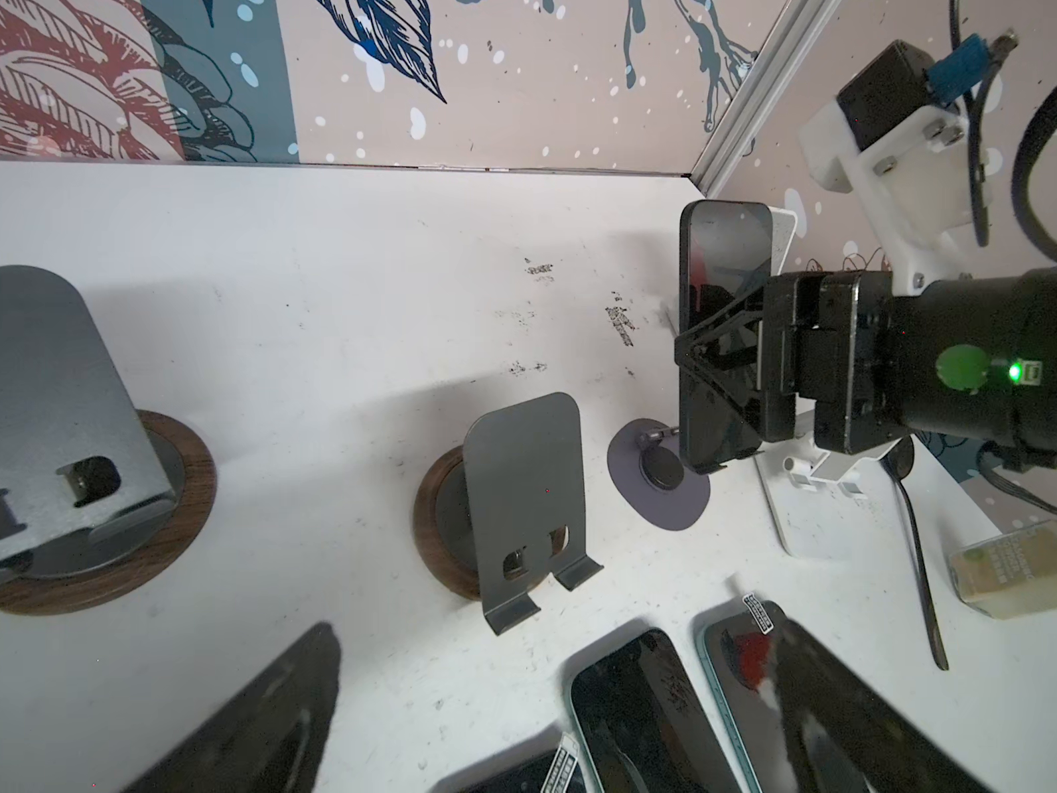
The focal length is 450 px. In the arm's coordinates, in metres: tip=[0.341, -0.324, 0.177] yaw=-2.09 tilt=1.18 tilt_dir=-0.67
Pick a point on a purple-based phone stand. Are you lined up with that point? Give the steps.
Purple-based phone stand: pixel (658, 480)
Spot straight below the gripper: (435, 722)
Gap right in the picture ≈ 0.140 m
Gap up in the picture ≈ 0.138 m
Picture right, in the arm's axes = (cos(yaw), sin(yaw)) = (cos(-2.09), sin(-2.09)) = (-0.496, -0.868)
Picture up, in the arm's axes = (-sin(yaw), cos(yaw)) = (0.868, -0.496)
Move = gap right · picture right + gap up · picture up = 0.140 · (-0.496, -0.868) + 0.138 · (0.868, -0.496) = (0.050, -0.190) m
Goal = tip + move = (0.341, -0.324) + (0.050, -0.190) = (0.391, -0.514) m
Length of the move = √(0.050² + (-0.190)²) = 0.196 m
Lined up (within 0.02 m)? 0.196 ≥ 0.02, so no
